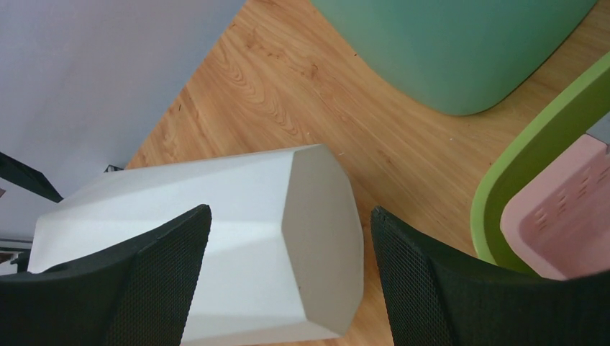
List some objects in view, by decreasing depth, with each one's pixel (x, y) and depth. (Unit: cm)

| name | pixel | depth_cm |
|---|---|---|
| green bin | [586, 100] | 19.8 |
| pink plastic container | [558, 224] | 19.4 |

